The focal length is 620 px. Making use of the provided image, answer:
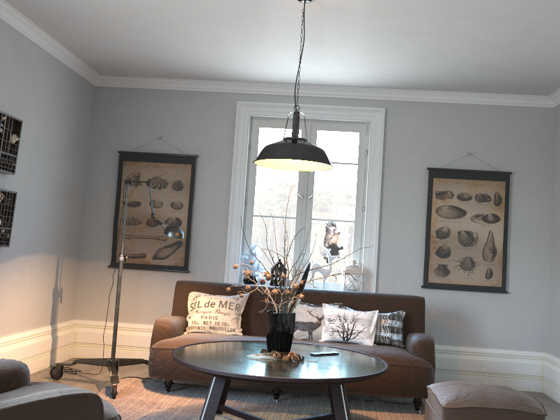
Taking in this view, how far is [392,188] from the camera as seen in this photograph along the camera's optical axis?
5860 mm

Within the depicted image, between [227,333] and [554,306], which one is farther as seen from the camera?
[554,306]

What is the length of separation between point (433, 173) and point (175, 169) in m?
2.47

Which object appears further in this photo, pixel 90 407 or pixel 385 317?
pixel 385 317

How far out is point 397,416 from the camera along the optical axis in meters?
4.37

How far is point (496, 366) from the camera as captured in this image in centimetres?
562

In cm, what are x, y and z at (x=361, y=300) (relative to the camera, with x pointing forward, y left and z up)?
(521, -69, -77)

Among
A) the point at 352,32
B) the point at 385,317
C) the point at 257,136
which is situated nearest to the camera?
the point at 352,32

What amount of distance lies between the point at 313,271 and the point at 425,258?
107 cm

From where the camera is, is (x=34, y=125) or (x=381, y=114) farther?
(x=381, y=114)

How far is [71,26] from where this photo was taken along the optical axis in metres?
4.77

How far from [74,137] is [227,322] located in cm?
229

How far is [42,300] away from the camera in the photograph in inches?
211

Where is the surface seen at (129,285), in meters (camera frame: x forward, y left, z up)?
(6.01, 1.45, -0.73)

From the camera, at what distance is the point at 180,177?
19.7ft

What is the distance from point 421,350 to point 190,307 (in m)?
1.92

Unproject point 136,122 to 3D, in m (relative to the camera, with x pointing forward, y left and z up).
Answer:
(6.13, 1.41, 0.86)

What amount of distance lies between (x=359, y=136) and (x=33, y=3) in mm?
3056

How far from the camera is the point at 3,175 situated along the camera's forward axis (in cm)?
462

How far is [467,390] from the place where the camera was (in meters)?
3.31

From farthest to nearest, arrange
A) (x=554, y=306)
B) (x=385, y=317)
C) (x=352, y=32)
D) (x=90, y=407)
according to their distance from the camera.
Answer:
1. (x=554, y=306)
2. (x=385, y=317)
3. (x=352, y=32)
4. (x=90, y=407)

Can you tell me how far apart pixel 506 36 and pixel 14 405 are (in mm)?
3807

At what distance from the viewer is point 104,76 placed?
6.12 metres
